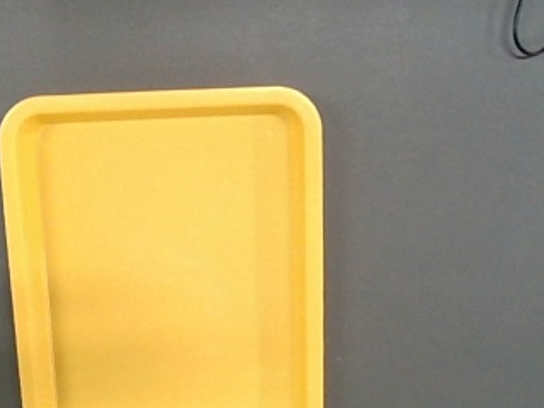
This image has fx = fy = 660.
Looking at this photo, what's the depth of the point at <45, 79> in millimetres? Just the number.
540
For this image, determine the depth of the point at <517, 136>. Use millimetres. Just the number.
597
Distance of the point at <138, 53> from the lens in millimetres? Just the number.
546
the depth at the point at <174, 369> in millimetres? Just the number.
594
